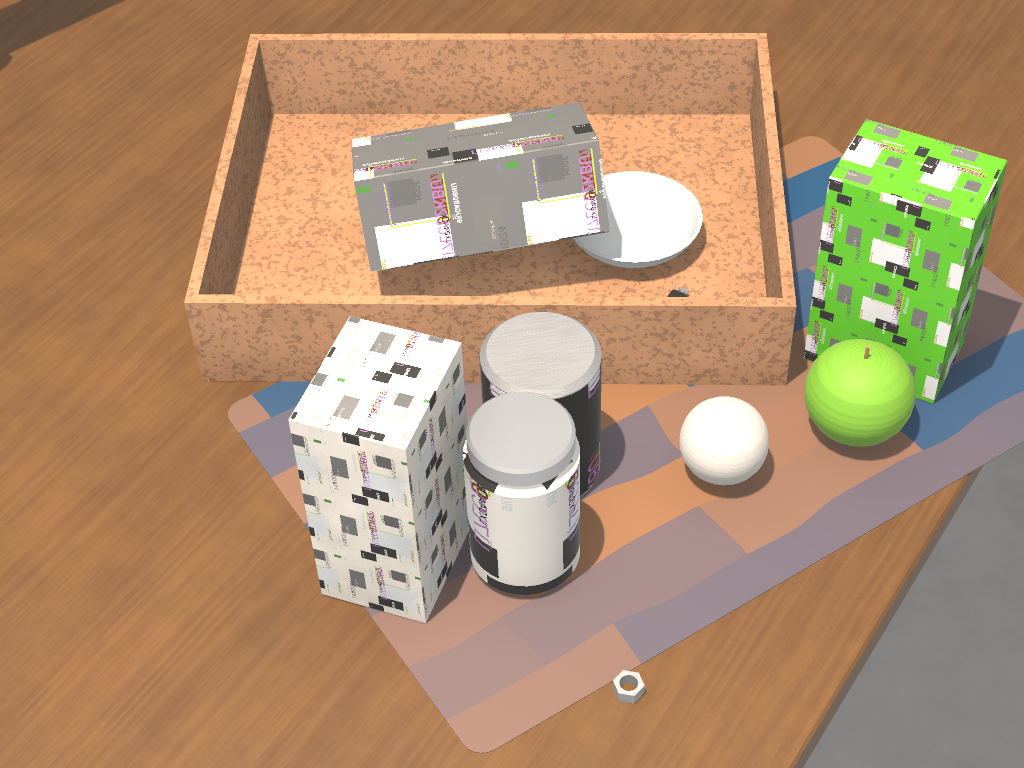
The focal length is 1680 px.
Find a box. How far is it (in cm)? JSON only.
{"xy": [903, 248], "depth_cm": 104.5}
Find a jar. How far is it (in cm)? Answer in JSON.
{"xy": [522, 492], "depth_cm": 95.1}
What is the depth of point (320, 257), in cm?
123.5
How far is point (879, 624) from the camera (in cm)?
100.7
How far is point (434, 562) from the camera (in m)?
1.001
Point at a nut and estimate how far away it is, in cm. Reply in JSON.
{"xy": [631, 679], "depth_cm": 97.8}
